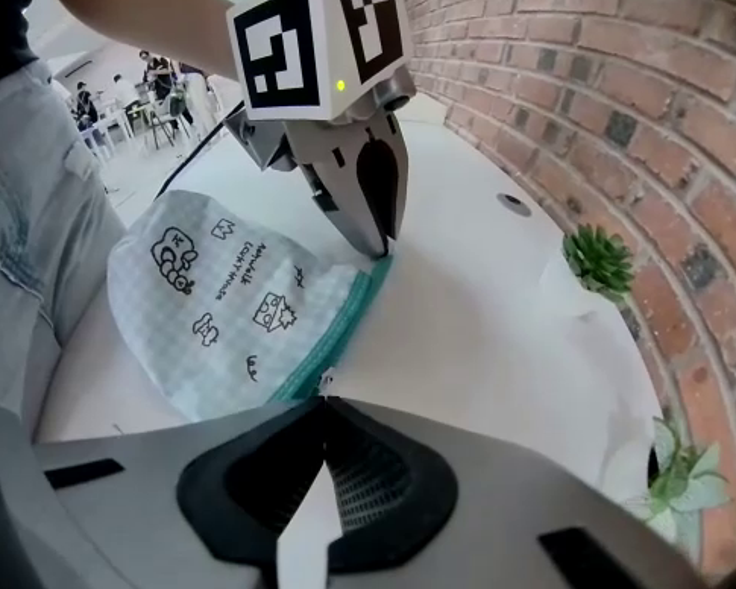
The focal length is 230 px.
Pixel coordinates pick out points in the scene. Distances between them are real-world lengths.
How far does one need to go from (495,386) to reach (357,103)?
202 millimetres

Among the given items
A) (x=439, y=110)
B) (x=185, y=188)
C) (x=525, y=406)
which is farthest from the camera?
(x=439, y=110)

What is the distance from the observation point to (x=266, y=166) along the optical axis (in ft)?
0.423

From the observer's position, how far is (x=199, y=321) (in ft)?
0.394

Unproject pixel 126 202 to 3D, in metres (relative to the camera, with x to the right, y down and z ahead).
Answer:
(-2.281, -0.888, 1.367)

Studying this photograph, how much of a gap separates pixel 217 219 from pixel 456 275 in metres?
0.207

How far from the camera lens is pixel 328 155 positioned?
122 mm

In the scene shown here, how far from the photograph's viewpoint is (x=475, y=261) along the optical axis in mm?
227

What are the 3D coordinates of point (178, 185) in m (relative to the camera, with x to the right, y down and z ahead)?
(-0.293, -0.173, 0.263)

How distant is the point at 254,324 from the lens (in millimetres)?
126

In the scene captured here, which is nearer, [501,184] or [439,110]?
[501,184]

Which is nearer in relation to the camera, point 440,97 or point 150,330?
point 150,330

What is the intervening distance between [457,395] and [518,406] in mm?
49

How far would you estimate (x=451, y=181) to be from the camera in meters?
0.338

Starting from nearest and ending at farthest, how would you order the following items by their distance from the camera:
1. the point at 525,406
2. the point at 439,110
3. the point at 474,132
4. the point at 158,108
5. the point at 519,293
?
the point at 525,406 → the point at 519,293 → the point at 474,132 → the point at 439,110 → the point at 158,108

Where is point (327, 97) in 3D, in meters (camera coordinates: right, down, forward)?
(-0.014, -0.081, 0.075)

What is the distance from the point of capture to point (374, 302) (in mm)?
179

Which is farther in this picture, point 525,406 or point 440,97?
point 440,97

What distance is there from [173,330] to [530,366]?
256 millimetres

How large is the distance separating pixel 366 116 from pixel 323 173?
0.044 meters

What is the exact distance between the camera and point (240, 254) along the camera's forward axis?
0.137m

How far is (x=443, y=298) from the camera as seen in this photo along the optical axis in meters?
0.192
